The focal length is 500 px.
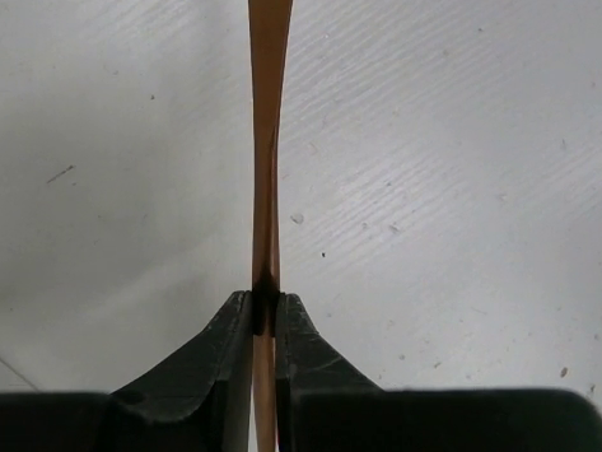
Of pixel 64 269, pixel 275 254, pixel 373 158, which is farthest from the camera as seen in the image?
pixel 373 158

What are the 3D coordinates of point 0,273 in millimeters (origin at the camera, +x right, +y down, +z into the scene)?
(-100, 16, 160)

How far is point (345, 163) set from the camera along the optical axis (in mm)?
185

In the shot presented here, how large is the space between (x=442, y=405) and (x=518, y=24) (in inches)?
7.53

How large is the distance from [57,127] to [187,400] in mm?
116

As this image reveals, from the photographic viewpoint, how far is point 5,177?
15.2cm

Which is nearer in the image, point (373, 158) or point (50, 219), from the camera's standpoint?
point (50, 219)

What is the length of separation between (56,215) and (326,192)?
0.307 feet

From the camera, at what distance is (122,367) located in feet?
0.601

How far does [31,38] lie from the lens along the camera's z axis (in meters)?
0.143

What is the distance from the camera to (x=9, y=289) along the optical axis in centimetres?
16.2

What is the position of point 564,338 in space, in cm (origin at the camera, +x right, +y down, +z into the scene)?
(13.1, 5.6, 24.9)

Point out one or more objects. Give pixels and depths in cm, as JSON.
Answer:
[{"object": "slim gold-coloured utensil", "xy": [271, 89], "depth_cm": 12.1}]

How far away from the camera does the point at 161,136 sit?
0.163 m

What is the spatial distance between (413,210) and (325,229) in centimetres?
3.7

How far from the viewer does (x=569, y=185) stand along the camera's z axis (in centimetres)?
21.9

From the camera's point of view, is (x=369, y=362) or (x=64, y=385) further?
(x=369, y=362)

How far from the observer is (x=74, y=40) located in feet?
0.481
